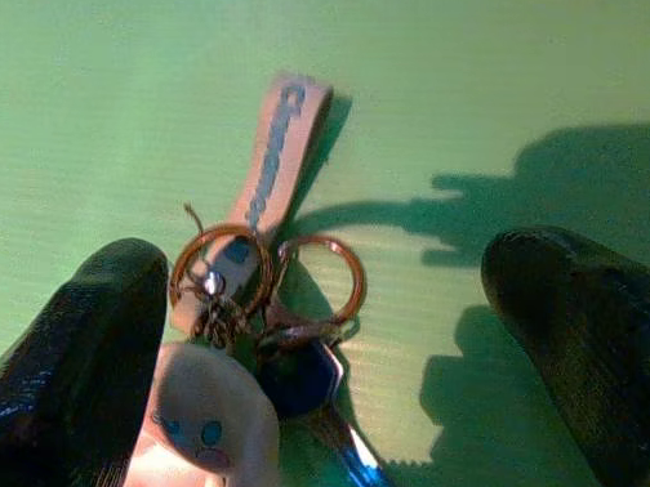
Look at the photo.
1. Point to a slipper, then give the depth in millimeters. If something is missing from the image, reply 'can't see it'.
can't see it
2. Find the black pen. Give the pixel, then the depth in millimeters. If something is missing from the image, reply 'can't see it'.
can't see it
